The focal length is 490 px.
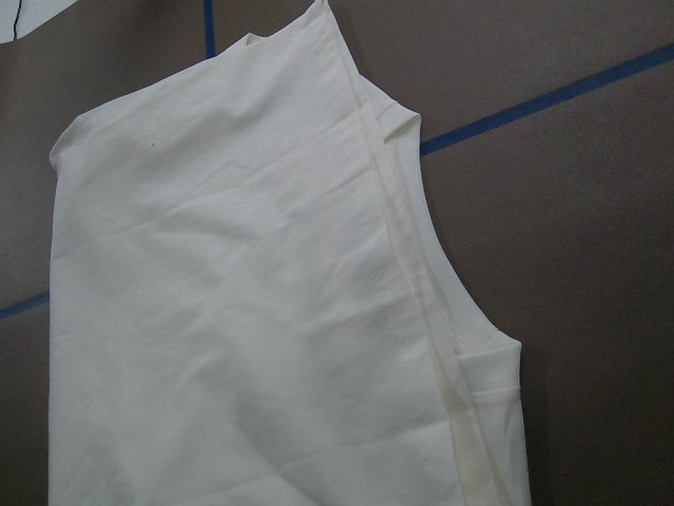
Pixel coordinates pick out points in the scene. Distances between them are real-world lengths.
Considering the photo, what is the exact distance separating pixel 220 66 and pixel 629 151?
0.341 m

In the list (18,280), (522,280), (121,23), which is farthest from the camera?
(121,23)

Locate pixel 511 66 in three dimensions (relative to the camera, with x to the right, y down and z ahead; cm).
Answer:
(11.3, -12.1, 31.8)

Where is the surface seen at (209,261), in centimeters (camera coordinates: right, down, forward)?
(-9.6, 0.8, 36.3)

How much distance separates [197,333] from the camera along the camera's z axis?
13.59 inches

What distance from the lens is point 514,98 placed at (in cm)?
30.9

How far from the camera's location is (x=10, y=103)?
0.595 m

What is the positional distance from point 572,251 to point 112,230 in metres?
0.360

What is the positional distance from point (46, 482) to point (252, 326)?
202 mm

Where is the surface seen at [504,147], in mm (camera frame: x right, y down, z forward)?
(103, -64, 301)

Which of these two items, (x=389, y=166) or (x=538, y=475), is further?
(x=389, y=166)

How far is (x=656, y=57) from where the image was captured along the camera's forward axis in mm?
280

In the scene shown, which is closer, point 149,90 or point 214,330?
point 214,330

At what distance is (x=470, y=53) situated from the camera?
1.102 feet

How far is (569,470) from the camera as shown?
0.754 ft

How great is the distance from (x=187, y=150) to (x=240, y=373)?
8.19 inches

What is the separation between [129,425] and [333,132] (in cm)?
25.4

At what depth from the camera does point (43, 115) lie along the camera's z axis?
550 mm

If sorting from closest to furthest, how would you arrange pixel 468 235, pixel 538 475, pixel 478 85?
pixel 538 475
pixel 468 235
pixel 478 85

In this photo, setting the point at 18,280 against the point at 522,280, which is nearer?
the point at 522,280

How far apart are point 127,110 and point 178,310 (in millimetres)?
237

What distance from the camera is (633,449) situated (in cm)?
22.2

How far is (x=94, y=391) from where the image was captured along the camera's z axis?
36.4cm
